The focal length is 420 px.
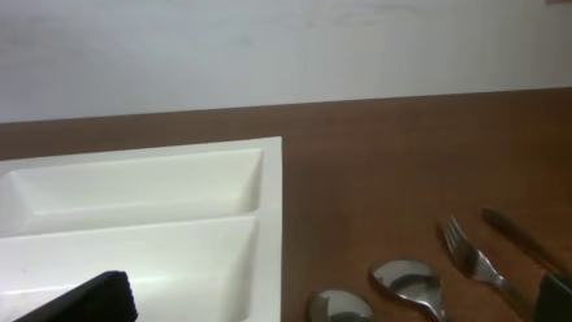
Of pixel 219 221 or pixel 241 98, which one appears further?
pixel 241 98

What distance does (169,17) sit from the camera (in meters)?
0.565

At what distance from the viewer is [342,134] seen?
0.528 m

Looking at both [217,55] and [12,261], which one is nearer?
[12,261]

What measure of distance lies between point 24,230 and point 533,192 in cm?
48.5

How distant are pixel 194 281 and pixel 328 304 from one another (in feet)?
0.355

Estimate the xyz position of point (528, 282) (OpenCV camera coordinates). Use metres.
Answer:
(0.181, 0.091, 0.301)

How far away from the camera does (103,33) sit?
22.86 inches

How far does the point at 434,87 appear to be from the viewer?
0.597 m

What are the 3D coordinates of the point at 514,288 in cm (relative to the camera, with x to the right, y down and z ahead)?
(16.6, 9.3, 29.5)

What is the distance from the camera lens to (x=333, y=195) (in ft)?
1.383

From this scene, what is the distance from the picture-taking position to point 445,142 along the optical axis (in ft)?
1.599

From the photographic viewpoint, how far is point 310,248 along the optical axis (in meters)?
0.362

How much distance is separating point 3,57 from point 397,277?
59.6 centimetres

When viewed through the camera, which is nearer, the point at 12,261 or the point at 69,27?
the point at 12,261

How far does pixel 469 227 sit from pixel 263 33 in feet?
1.206

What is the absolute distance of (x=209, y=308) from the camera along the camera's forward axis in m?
0.318

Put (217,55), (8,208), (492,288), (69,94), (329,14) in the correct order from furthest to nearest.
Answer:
(69,94)
(217,55)
(329,14)
(8,208)
(492,288)

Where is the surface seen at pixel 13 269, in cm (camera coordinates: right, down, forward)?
(-20.8, 8.3, 34.9)

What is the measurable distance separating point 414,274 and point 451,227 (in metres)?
0.066

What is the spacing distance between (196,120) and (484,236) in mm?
408

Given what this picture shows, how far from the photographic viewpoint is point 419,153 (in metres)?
0.470

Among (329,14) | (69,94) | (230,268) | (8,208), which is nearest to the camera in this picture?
(230,268)
